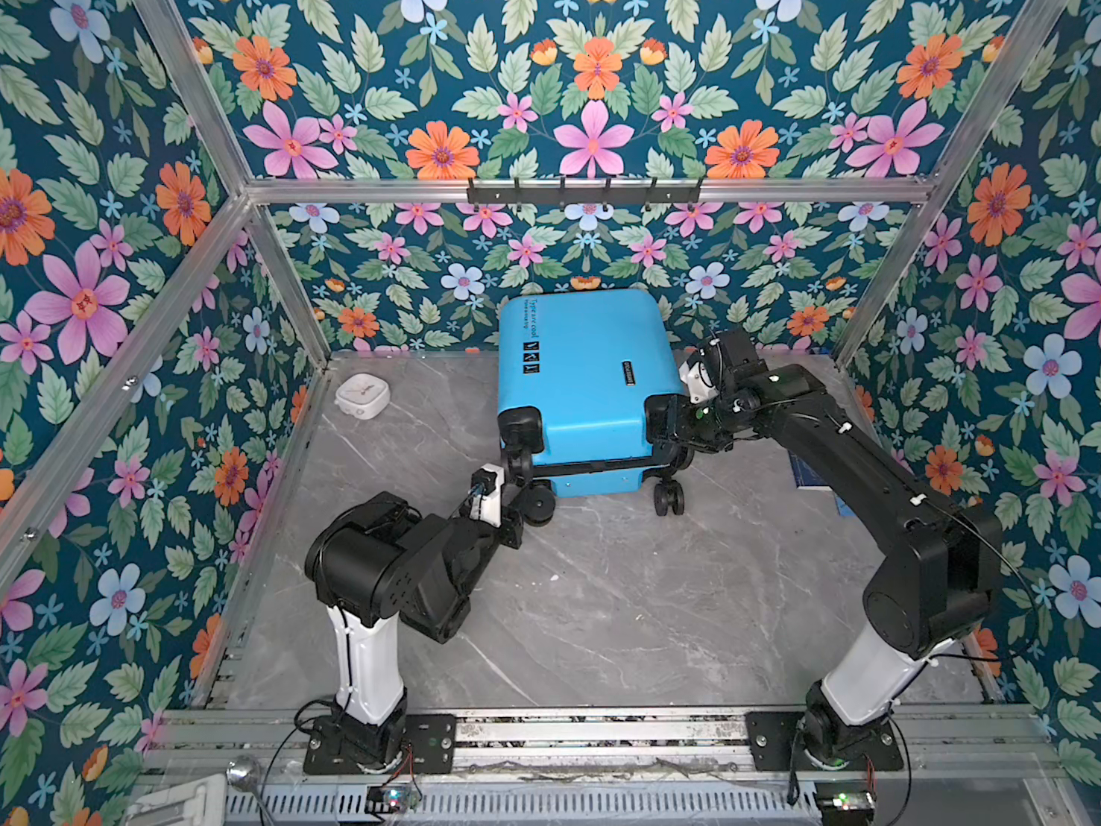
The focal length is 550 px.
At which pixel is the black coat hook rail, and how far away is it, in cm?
(654, 194), 92.7 cm
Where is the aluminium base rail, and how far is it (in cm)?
(612, 745), 75.8 cm
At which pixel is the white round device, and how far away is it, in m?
(364, 396), 1.103 m
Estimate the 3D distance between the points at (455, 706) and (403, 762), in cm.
9.2
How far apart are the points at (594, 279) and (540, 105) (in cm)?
35.2
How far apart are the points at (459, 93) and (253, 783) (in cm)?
101.0
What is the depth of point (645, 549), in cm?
93.7
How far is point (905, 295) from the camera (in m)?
1.059
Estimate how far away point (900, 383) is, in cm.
107.8
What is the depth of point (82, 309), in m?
0.654
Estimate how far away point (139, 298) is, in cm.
74.0
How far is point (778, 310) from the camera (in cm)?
116.4
